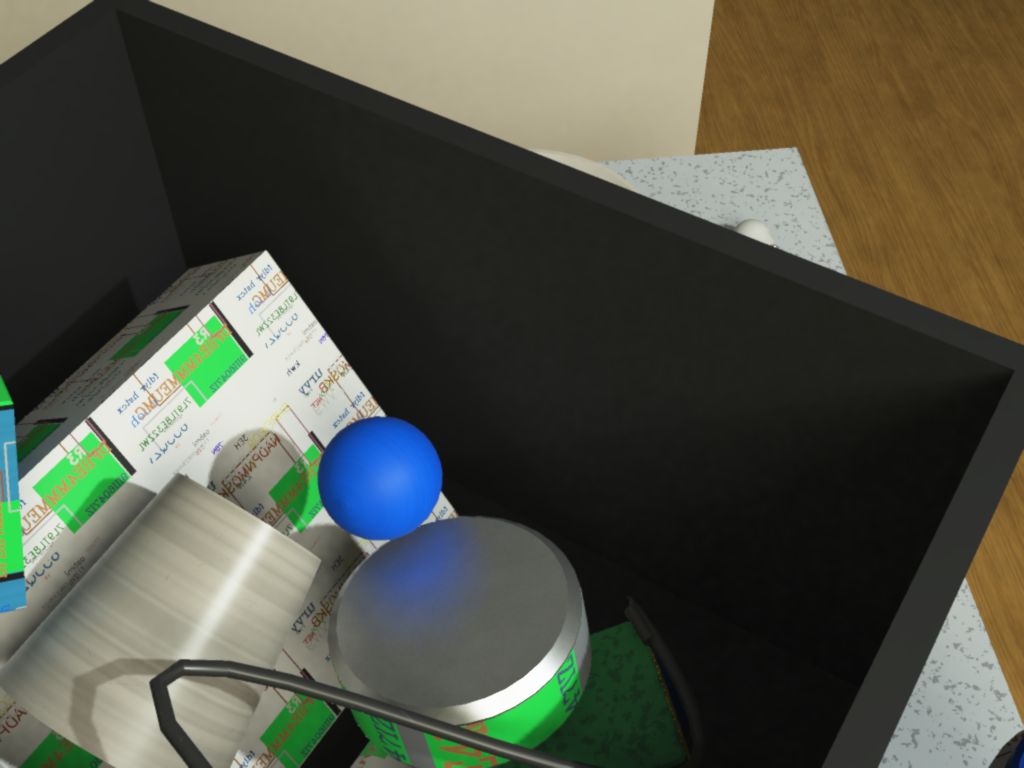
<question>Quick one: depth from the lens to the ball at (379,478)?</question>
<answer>0.422m.</answer>
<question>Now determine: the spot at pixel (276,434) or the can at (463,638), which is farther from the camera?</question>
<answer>The spot at pixel (276,434).</answer>
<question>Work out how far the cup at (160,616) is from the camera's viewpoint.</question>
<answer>0.390m.</answer>
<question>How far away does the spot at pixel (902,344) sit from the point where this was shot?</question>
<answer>0.418m.</answer>
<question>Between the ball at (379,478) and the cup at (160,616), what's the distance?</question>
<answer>0.081m.</answer>
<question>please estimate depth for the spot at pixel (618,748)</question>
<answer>0.413m.</answer>
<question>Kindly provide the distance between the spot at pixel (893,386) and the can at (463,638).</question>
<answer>0.166m.</answer>
